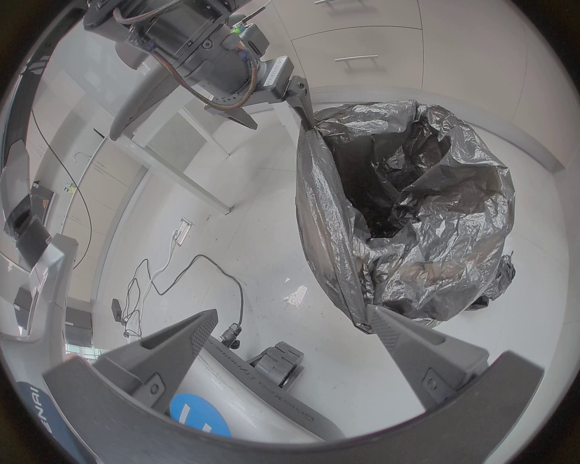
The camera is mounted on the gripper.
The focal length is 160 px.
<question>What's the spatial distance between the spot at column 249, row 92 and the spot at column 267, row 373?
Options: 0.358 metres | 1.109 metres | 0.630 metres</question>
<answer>0.358 metres</answer>
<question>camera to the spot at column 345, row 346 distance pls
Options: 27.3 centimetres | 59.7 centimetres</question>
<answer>27.3 centimetres</answer>
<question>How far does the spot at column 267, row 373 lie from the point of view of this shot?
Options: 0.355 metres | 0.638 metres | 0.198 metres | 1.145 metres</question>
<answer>0.198 metres</answer>
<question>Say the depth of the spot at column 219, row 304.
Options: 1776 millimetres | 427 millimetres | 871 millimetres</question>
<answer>427 millimetres</answer>
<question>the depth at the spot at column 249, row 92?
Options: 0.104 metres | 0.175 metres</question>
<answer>0.104 metres</answer>
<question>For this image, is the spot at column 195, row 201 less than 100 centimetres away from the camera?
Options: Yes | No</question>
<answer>Yes</answer>
